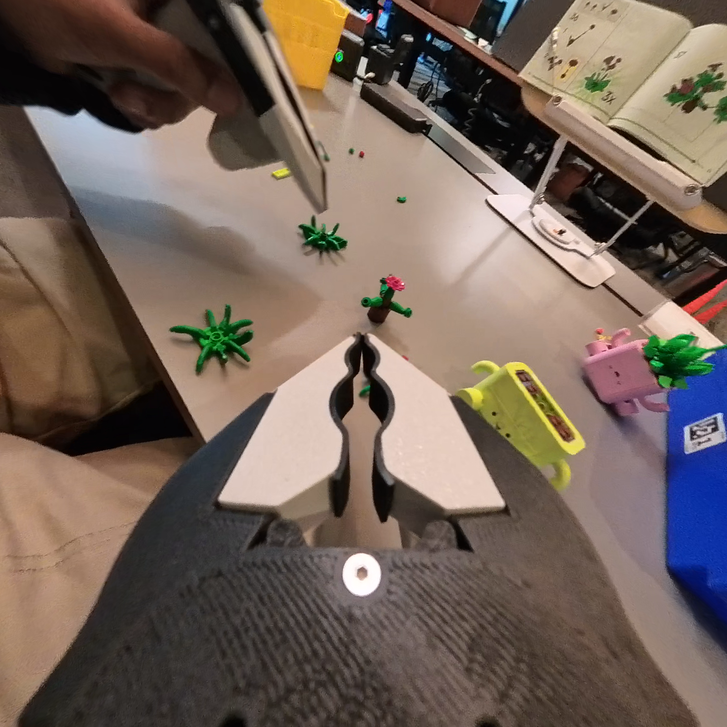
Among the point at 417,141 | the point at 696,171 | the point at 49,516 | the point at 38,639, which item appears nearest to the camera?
the point at 38,639

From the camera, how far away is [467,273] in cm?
34.5

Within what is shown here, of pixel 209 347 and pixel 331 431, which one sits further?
pixel 209 347

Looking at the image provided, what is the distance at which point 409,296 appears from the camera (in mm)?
282

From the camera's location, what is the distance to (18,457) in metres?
0.16

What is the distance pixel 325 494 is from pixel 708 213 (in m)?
0.52

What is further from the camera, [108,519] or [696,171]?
[696,171]

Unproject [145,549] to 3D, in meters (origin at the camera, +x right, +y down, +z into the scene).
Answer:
(-0.040, 0.034, 0.056)

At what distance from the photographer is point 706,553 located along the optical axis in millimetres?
190

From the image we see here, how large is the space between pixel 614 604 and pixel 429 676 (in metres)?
0.03

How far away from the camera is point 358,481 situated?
16.8 centimetres

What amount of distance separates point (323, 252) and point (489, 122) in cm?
225.2

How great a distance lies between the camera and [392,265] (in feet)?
0.99

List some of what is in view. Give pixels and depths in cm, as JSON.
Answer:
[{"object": "blue box", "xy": [696, 492], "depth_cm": 22.8}, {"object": "pink pot", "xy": [617, 373], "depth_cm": 27.7}, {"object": "stand", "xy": [617, 152], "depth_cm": 36.3}, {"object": "yellow bin", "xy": [307, 39], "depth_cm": 45.0}]

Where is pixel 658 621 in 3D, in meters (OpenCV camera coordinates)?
(0.177, 0.155, 0.183)

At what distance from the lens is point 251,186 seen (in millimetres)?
291

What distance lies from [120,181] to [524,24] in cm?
54.0

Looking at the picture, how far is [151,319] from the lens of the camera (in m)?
0.18
